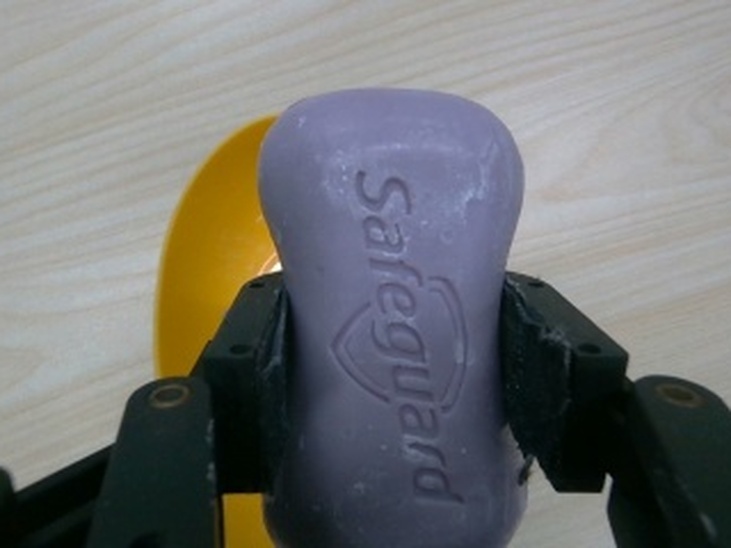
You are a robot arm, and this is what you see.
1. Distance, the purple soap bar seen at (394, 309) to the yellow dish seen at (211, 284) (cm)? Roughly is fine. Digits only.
9
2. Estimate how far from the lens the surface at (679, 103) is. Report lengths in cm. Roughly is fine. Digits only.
21
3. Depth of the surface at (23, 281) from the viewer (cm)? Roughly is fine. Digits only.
18
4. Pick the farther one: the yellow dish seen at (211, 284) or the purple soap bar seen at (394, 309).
yellow dish
